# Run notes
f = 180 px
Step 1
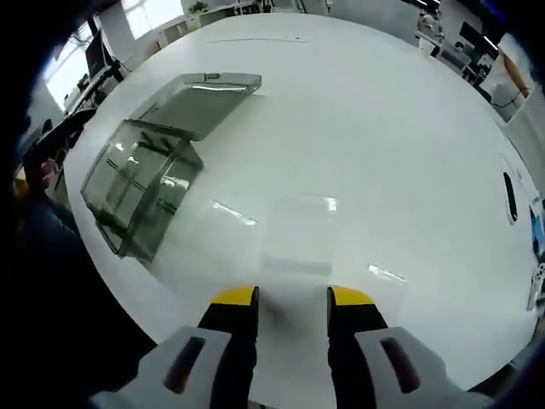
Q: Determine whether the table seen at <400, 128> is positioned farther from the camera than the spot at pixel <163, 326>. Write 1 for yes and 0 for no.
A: 1
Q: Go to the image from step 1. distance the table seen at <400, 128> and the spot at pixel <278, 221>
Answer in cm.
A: Looks like 19.4 centimeters.
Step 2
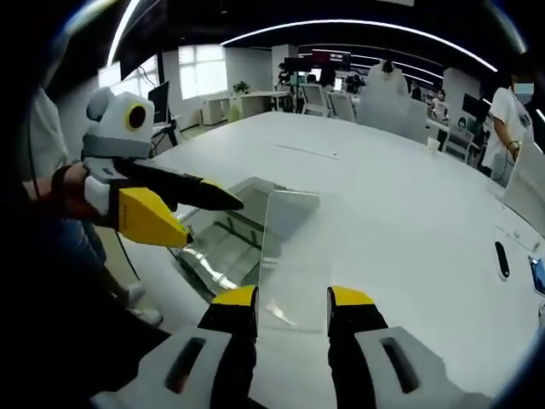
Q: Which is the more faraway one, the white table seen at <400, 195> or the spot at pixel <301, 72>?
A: The spot at pixel <301, 72> is further away.
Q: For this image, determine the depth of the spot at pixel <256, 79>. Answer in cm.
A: I'd estimate 477.8 centimeters.
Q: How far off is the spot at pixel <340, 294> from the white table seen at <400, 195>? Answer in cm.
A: Best guess: 39.4 centimeters.
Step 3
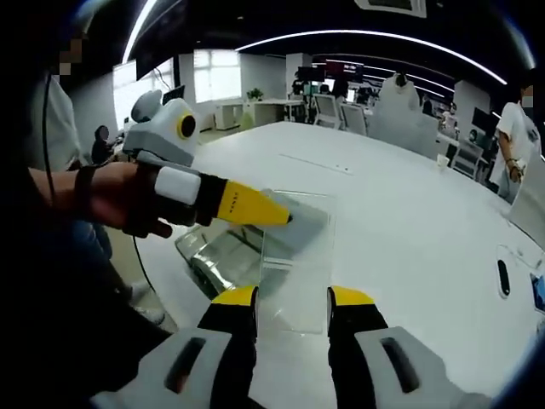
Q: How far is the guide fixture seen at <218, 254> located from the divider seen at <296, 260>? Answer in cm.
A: That's roughly 21.5 centimeters.
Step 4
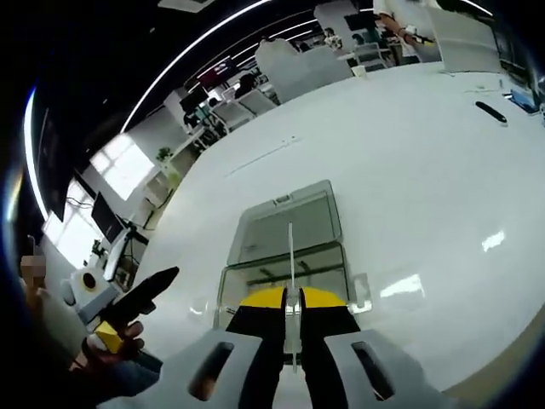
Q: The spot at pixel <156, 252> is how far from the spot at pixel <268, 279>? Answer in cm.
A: Estimated: 53.2 centimeters.
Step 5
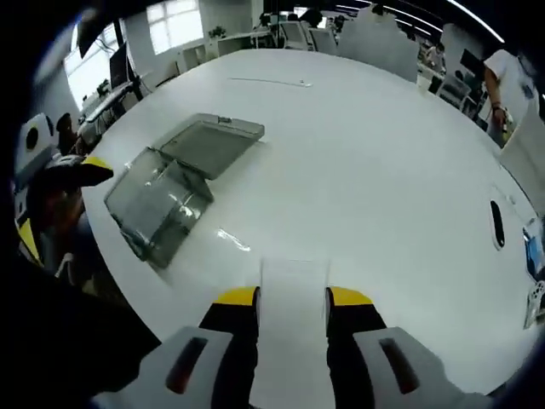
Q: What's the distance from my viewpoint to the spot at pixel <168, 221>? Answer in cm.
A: About 15.4 centimeters from the camera.
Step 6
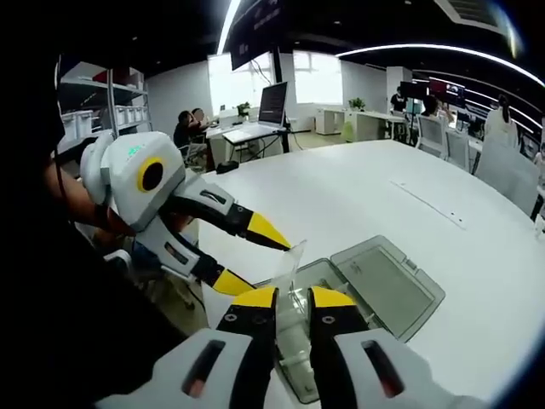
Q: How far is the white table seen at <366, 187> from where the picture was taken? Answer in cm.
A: It's 49.7 centimeters away.
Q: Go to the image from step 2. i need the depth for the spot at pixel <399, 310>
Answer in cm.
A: Roughly 18.0 centimeters from the viewpoint.
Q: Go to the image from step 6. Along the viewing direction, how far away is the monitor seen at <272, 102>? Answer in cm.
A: Somewhere near 84.8 centimeters.
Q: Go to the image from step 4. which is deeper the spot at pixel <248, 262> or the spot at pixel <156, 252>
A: Looks like the spot at pixel <156, 252>.
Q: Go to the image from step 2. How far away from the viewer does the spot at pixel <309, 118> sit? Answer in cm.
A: It's about 104.1 centimeters away.
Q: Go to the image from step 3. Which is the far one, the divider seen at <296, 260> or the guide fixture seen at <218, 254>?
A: The guide fixture is more distant.
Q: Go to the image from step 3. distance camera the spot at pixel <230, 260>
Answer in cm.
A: Estimated at 28.6 centimeters.
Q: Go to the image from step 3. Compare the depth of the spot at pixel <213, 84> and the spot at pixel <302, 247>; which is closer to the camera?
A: The spot at pixel <302, 247> is in front.
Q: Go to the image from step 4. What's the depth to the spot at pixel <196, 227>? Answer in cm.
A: Looks like 45.9 centimeters.
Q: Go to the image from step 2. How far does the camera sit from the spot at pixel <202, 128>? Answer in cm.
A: Close to 406.3 centimeters.
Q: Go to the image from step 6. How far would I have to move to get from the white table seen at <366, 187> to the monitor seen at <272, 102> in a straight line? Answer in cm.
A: The distance is about 68.9 centimeters.
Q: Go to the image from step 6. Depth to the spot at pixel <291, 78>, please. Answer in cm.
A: Its depth is about 402.7 centimeters.
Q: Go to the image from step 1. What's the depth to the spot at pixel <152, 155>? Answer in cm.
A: 17.5 centimeters, roughly.
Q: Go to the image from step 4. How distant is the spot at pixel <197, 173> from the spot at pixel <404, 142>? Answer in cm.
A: approx 89.3 centimeters
